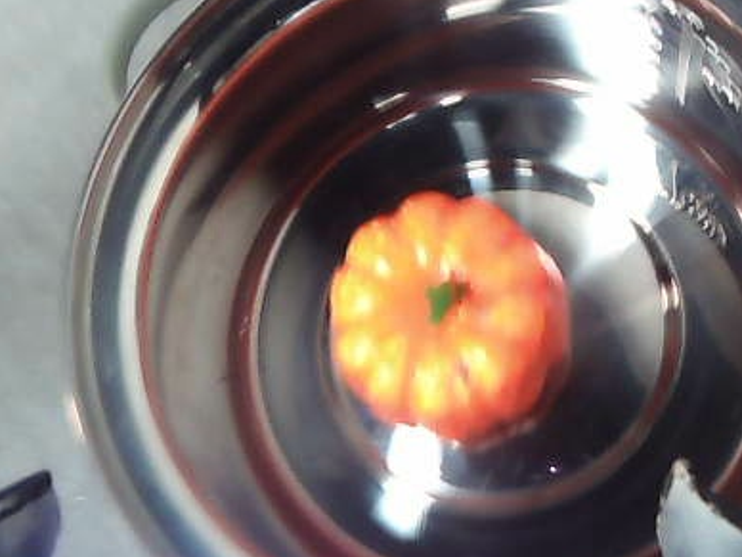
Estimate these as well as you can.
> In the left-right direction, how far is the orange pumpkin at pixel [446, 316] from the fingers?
right 0.026 m
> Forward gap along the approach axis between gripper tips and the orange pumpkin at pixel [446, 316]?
about 0.130 m
